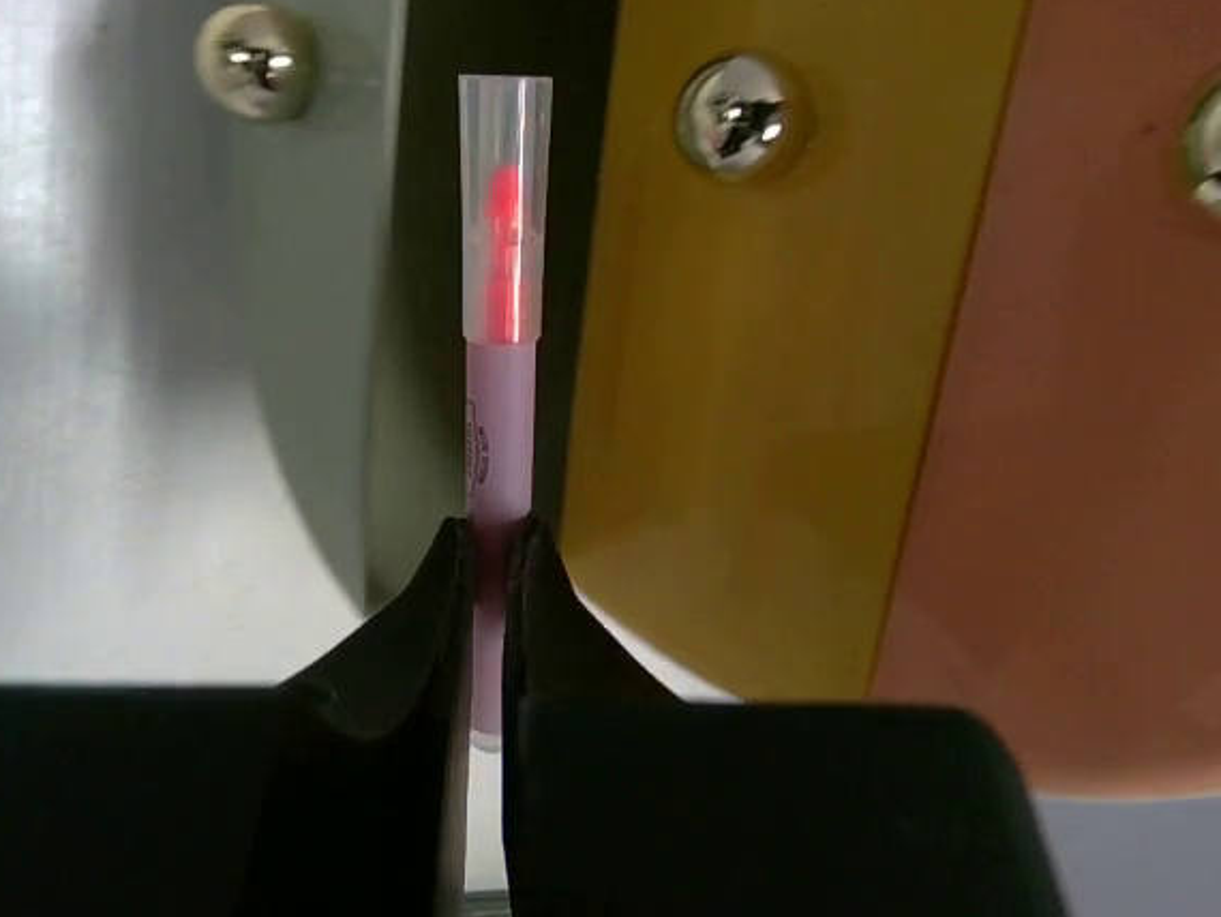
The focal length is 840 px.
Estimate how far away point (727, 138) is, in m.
0.14
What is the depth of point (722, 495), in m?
0.17
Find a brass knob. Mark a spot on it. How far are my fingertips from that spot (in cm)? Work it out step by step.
Where the fingertips would meet: pixel (500, 528), depth ~ 14.9 cm
Brass knob: pixel (258, 48), depth ~ 15.7 cm
Ahead = object depth - fingertip depth = 15.7 - 14.9 = 0.8 cm
Right of the fingertips ~ -4.6 cm
Down from the fingertips ~ -9.0 cm
Total distance = sqrt(ahead**2 + right**2 + down**2) = sqrt(0.8**2 + (-4.6)**2 + (-9.0)**2) = 10.1 cm
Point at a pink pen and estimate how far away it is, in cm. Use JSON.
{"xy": [504, 110], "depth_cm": 11.2}
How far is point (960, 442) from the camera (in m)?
0.13
